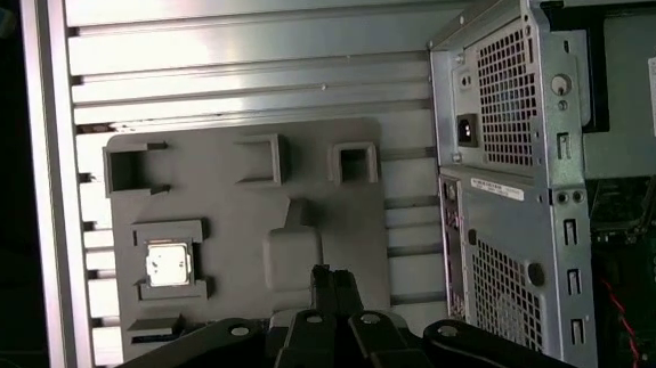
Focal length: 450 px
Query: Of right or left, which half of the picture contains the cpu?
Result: Left.
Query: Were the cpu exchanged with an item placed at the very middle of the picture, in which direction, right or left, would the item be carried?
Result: Left.
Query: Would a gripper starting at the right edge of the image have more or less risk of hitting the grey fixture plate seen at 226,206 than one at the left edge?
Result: Less.
